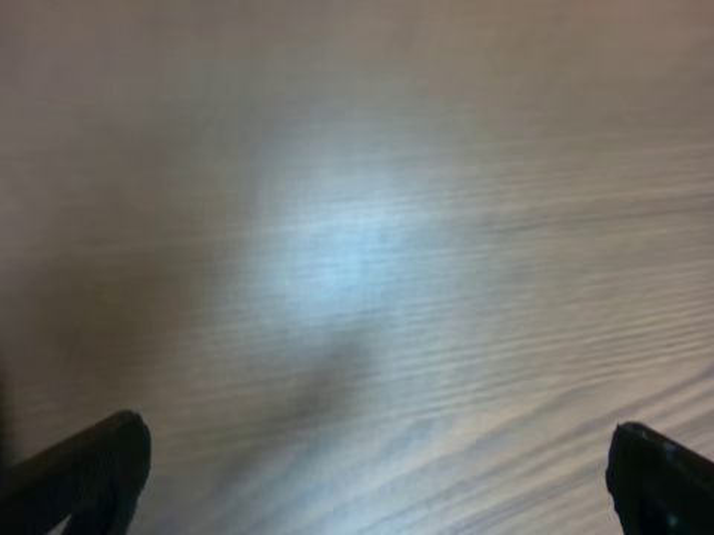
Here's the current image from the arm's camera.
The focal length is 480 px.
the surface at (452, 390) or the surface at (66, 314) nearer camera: surface at (66, 314)
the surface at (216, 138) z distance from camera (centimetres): 20.5
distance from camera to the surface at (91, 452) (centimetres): 8.0
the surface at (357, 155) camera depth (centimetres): 21.7
